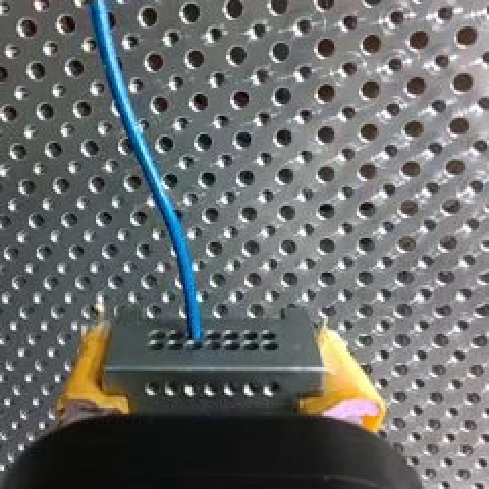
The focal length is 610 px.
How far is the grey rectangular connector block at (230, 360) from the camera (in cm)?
11.6
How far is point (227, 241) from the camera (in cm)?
33.1
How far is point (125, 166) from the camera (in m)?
0.320
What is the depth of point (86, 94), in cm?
30.6
